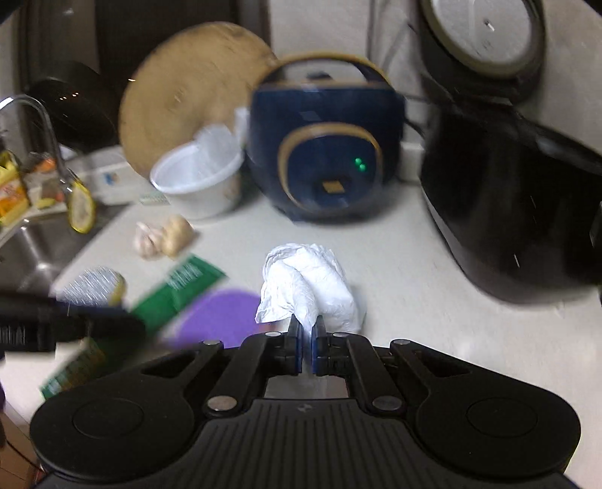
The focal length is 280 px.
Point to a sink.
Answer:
(26, 248)

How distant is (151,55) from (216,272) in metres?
0.521

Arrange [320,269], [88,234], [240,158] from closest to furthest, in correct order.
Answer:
[320,269], [240,158], [88,234]

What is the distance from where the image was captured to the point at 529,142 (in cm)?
15.8

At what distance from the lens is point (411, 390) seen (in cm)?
6.6

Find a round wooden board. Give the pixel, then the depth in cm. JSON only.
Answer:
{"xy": [187, 98], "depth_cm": 44.3}

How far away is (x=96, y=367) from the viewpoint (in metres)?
0.185

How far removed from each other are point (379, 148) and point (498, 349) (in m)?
0.246

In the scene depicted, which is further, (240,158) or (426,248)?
(240,158)

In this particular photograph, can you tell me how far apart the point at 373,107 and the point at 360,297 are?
0.209 m

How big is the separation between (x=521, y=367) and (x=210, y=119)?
0.569 m

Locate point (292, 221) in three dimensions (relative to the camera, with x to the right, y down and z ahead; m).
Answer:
(-0.019, -0.046, 0.393)

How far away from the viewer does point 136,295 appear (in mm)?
285

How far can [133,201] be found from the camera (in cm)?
55.0

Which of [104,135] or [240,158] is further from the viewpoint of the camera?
[104,135]

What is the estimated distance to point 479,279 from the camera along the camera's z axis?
25.1cm

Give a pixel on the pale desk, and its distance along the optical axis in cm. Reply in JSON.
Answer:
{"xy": [406, 263], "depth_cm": 30.6}

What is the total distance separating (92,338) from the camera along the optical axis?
104 millimetres

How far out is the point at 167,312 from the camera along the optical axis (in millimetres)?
243

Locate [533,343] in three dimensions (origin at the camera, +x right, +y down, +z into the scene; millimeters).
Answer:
(219, 86, 193)

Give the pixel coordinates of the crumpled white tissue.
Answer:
[310, 283]
